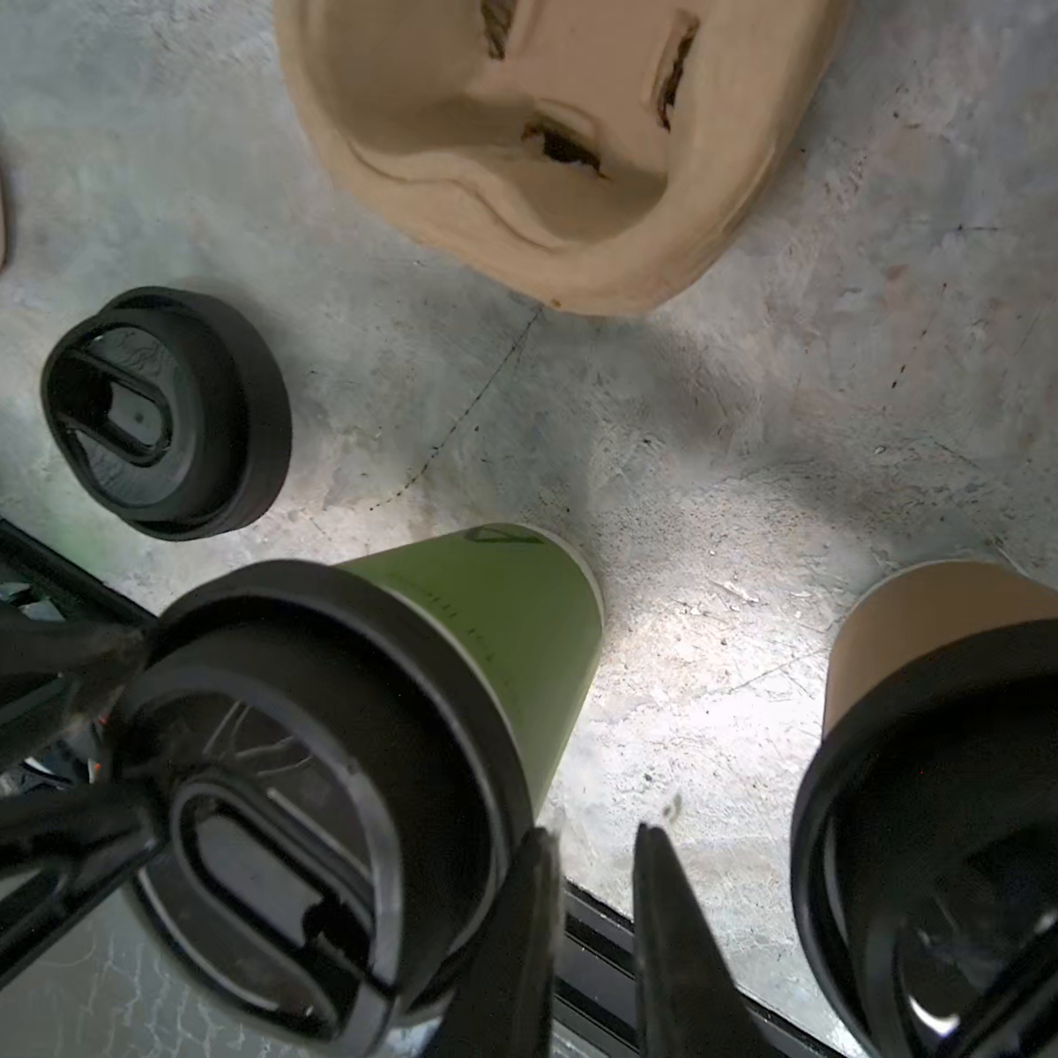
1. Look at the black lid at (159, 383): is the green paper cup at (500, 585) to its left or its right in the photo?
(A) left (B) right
(B)
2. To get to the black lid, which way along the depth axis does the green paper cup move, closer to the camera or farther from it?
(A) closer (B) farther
(B)
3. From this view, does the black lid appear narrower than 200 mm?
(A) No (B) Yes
(B)
